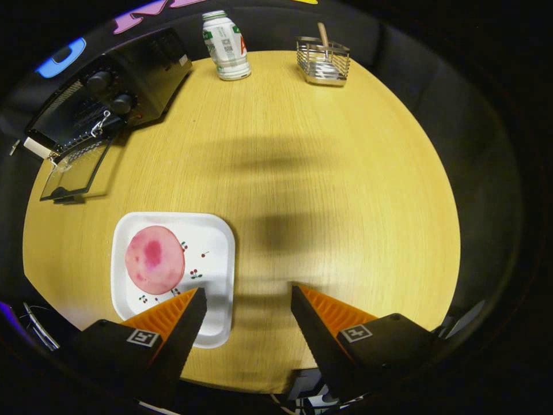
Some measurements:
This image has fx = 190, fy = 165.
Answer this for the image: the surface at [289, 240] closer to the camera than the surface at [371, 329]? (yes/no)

no

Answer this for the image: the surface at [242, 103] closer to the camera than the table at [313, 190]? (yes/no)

no

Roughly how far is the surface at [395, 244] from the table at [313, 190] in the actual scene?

4.6 in

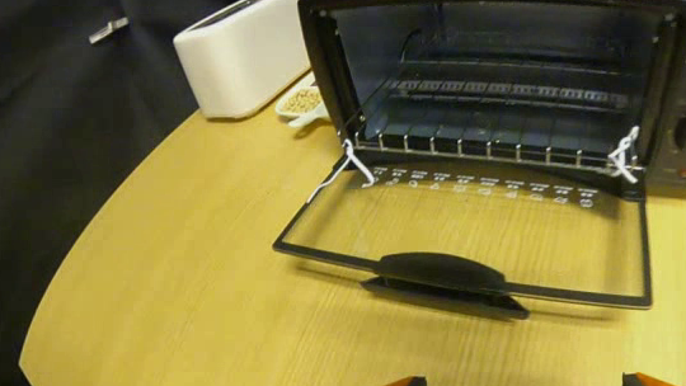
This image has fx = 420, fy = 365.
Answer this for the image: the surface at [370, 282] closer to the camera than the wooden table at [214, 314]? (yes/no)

yes

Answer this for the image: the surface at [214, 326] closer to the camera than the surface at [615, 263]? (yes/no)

no

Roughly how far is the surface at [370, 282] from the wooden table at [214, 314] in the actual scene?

6.1 in

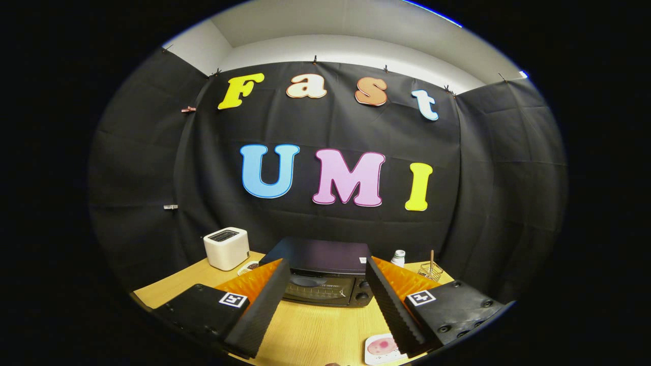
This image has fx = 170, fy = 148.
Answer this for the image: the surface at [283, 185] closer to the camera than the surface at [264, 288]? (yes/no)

no

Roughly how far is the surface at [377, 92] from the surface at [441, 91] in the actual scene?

24.7 in

